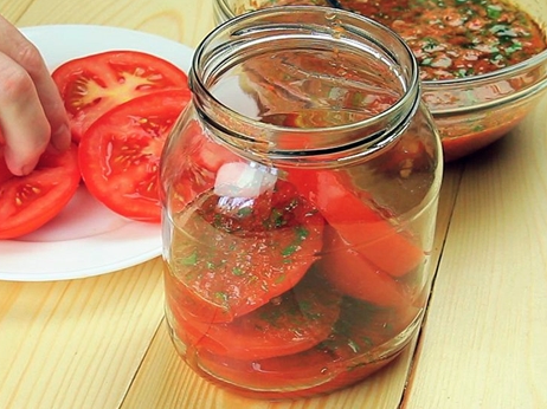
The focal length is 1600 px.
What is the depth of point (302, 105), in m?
0.59
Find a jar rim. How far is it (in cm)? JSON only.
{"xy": [298, 32], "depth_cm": 58.7}
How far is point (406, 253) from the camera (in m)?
0.57
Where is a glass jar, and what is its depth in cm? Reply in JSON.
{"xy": [300, 202], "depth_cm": 55.0}
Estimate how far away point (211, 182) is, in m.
0.56
